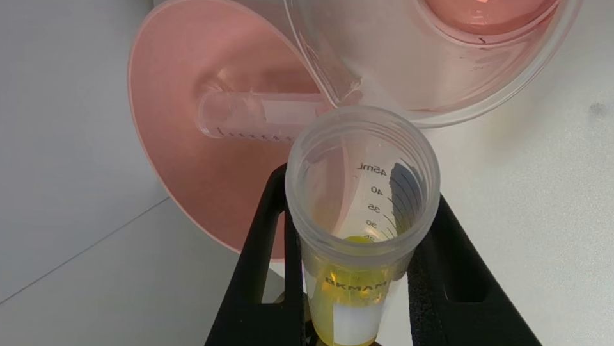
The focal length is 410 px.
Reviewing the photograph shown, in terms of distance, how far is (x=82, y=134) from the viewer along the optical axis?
12.25 inches

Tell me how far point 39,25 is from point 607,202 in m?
0.329

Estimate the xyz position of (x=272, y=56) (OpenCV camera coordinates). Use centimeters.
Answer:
(-2.1, -7.1, 25.7)

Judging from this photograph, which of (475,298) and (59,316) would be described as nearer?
(475,298)

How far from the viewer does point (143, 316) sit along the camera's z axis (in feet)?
1.671

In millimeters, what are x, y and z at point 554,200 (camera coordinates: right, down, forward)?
(133, 15, 216)

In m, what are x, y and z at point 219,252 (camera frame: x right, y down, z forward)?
(-0.126, 0.115, 0.593)

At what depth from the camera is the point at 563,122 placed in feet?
0.648

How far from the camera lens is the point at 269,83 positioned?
0.884ft

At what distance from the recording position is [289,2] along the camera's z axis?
0.421 ft

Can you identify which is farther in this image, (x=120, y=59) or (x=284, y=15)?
(x=120, y=59)

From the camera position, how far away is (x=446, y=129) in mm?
233

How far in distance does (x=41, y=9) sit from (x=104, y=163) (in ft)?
0.426

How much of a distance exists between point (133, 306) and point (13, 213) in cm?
22.4

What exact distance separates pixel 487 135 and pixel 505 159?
1.7 centimetres

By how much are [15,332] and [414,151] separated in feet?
1.292

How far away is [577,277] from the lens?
0.746ft

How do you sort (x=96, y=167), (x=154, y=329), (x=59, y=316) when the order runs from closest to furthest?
1. (x=96, y=167)
2. (x=59, y=316)
3. (x=154, y=329)

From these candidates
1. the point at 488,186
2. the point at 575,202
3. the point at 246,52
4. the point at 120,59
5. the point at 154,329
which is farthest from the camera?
the point at 154,329

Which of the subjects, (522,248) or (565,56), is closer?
(565,56)

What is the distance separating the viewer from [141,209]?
0.409 m

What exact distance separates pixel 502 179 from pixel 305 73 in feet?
0.426

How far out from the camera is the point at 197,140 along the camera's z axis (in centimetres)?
28.2
